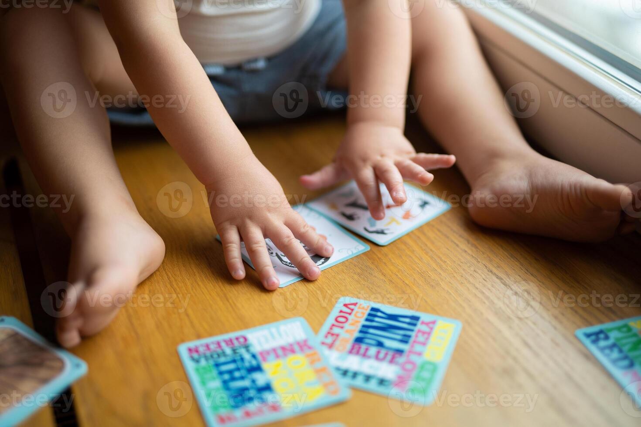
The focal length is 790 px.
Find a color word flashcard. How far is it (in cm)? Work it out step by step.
Position in the image: (390, 348)
Edges: (320, 330), (447, 364)
Size in the image = sqrt((447 - 320)^2 + (364 - 330)^2) = 131 px
True size ≈ 7.9 cm
Depth = focal length * true size / size in the image = 790 * 7.9 / 131 = 47.6 cm
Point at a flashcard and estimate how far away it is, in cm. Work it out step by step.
Position in the image: (324, 262)
Edges: (248, 264), (358, 239)
Size in the image = sqrt((358 - 248)^2 + (264 - 239)^2) = 113 px
True size ≈ 7.9 cm
Depth = focal length * true size / size in the image = 790 * 7.9 / 113 = 55.2 cm
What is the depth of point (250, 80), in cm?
67.9
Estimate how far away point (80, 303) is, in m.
0.461
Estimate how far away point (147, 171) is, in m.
0.636
